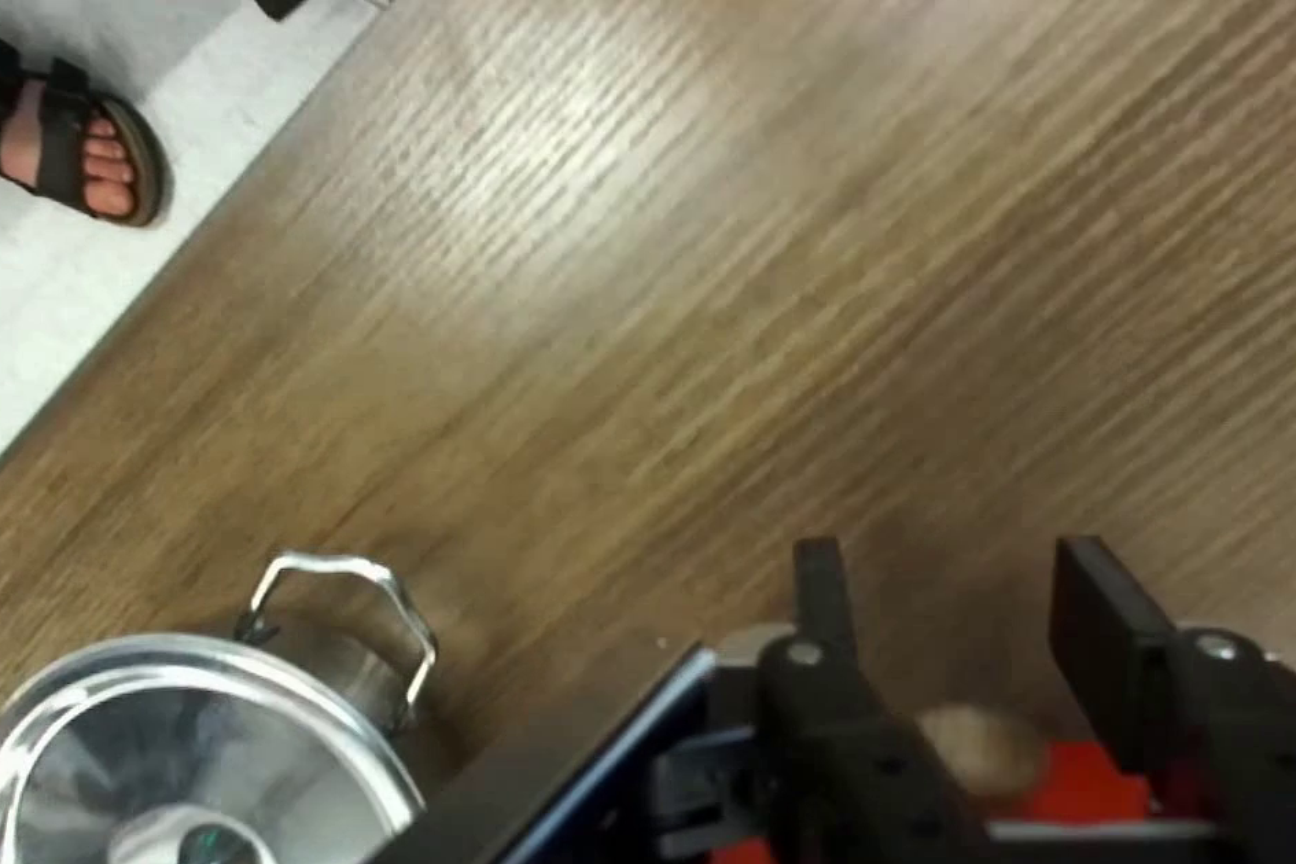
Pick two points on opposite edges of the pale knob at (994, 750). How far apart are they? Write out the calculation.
Physical span ≈ 2.5 cm
Endpoints: (957, 704), (1029, 794)
Span in pixels = √((1029 - 957)² + (794 - 704)²) = 115 px
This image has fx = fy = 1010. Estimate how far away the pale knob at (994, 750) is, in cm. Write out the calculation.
Distance = focal length × physical span / span in pixels = 1010 × 2.5 / 115 = 22.0 cm
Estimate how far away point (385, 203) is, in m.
0.200
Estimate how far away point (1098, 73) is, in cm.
18.3
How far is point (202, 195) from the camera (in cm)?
92.8
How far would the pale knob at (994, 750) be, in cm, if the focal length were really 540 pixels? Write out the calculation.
Distance = focal length × physical span / span in pixels = 540 × 2.5 / 115 = 11.7 cm
